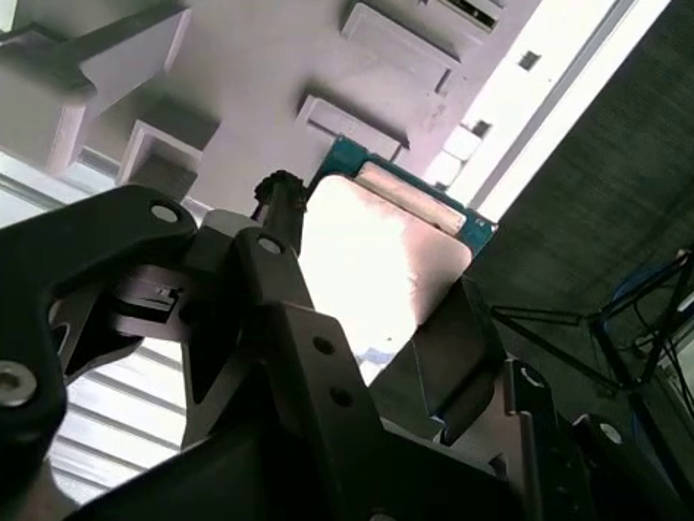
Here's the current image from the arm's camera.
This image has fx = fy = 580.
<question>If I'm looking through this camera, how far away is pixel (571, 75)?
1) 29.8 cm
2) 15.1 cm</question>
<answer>1)</answer>
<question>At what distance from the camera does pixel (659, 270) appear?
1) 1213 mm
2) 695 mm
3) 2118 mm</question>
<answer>1)</answer>
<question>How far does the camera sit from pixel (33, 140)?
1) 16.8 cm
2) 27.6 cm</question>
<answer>1)</answer>
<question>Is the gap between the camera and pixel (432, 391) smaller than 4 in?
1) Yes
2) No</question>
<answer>2)</answer>
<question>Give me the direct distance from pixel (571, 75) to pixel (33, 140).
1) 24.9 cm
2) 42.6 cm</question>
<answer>1)</answer>
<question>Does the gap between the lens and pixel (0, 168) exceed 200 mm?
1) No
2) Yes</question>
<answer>2)</answer>
